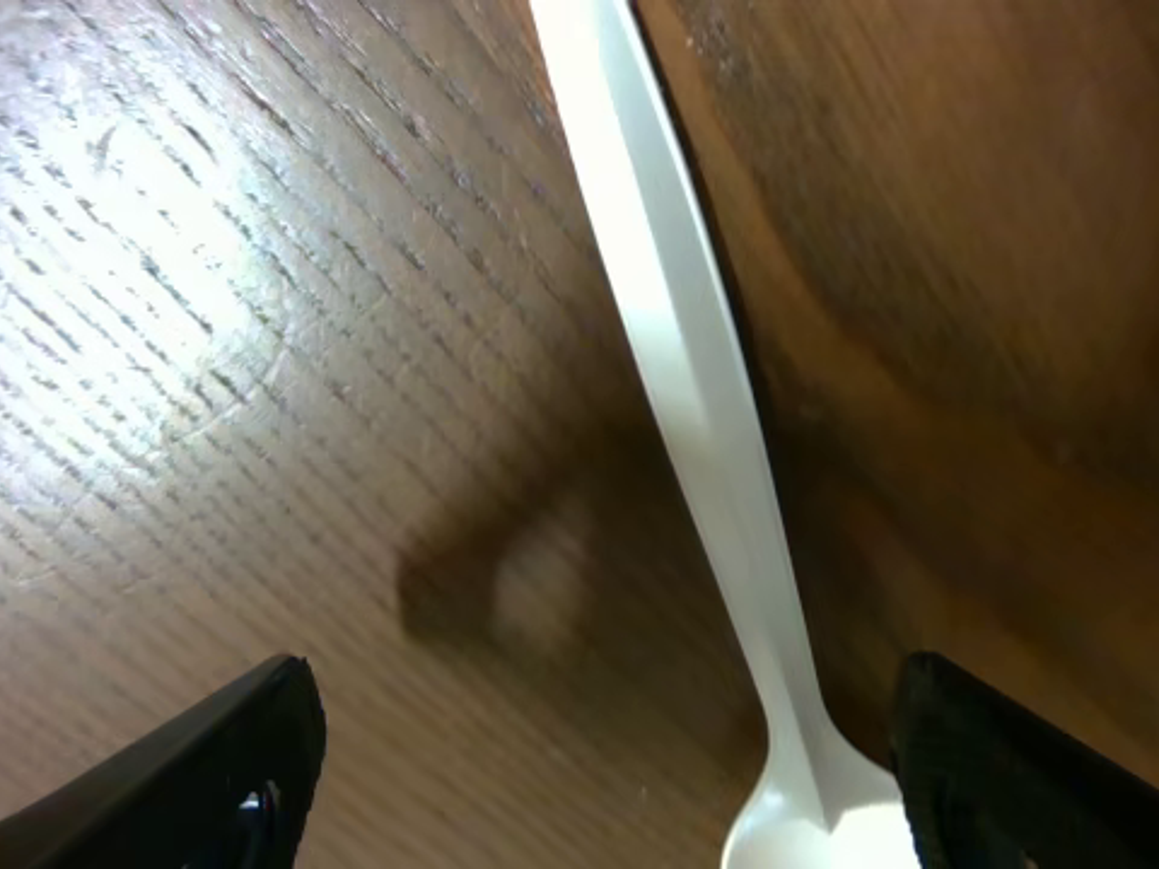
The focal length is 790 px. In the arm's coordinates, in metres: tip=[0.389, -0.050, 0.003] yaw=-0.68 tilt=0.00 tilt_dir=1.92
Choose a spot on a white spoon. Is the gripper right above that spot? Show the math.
White spoon: pixel (822, 819)
Spot straight below the gripper: (591, 624)
Offset right in the image ~ 0.035 m
Offset up in the image ~ -0.031 m
Image right, in the arm's axes = (cos(yaw), sin(yaw)) = (cos(-0.68), sin(-0.68)) = (0.778, -0.629)
Image up, in the arm's axes = (-sin(yaw), cos(yaw)) = (0.629, 0.778)
Move = offset right * image right + offset up * image up = 0.035 * (0.778, -0.629) + (-0.031) * (0.629, 0.778) = (0.008, -0.046) m
New position = tip + move = (0.389, -0.050) + (0.008, -0.046) = (0.397, -0.096) m
Length of the move = sqrt(0.008**2 + (-0.046)**2) = 0.047 m
Lined up (within 0.02 m)? 0.047 >= 0.02, so no
